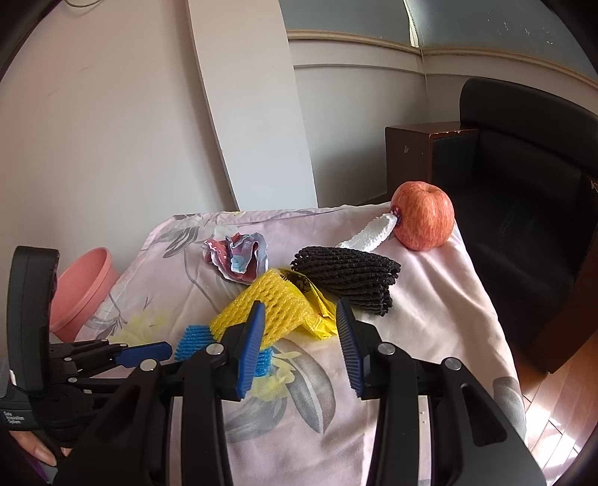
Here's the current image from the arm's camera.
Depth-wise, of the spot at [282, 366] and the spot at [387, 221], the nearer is the spot at [282, 366].
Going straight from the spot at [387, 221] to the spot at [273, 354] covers 17.8 centimeters.
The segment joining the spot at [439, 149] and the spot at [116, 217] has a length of 108.2 centimeters.
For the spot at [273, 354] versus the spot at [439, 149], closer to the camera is the spot at [273, 354].
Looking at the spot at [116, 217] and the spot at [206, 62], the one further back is the spot at [116, 217].
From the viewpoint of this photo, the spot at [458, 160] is 65.6 centimeters away.
